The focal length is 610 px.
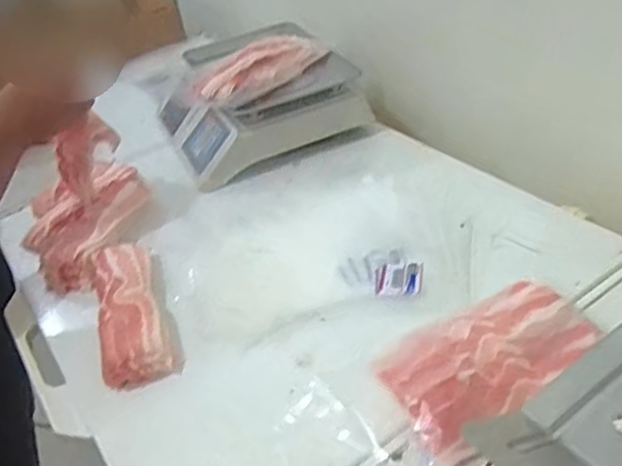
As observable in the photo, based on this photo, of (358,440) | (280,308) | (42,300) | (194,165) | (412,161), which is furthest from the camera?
(194,165)

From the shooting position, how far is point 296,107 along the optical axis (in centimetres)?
101.5

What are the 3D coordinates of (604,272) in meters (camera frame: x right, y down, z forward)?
(0.350, 0.048, 0.731)

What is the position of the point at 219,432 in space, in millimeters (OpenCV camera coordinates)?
(-94, 205, 629)

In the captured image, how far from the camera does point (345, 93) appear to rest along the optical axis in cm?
103.5

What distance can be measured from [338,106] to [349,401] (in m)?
0.556

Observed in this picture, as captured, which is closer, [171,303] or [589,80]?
[171,303]

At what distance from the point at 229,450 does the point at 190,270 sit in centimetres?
27.0

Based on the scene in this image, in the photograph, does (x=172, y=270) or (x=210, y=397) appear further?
(x=172, y=270)

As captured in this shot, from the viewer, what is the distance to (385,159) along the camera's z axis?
3.133 feet

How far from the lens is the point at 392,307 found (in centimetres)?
72.7

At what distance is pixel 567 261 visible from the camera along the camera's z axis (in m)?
0.750

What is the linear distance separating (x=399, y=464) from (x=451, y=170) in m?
0.476

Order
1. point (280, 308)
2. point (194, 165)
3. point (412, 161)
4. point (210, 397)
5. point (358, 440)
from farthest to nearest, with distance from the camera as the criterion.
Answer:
1. point (194, 165)
2. point (412, 161)
3. point (280, 308)
4. point (210, 397)
5. point (358, 440)

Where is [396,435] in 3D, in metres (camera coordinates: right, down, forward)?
(0.082, 0.192, 0.583)

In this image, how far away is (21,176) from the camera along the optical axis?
1096mm

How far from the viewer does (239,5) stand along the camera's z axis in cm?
199.4

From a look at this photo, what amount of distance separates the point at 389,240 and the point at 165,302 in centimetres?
29.6

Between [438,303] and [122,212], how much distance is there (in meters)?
0.485

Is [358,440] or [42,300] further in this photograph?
[42,300]

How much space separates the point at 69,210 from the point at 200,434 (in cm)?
47.4

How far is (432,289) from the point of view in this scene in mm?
744

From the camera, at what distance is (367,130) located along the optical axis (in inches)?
40.68
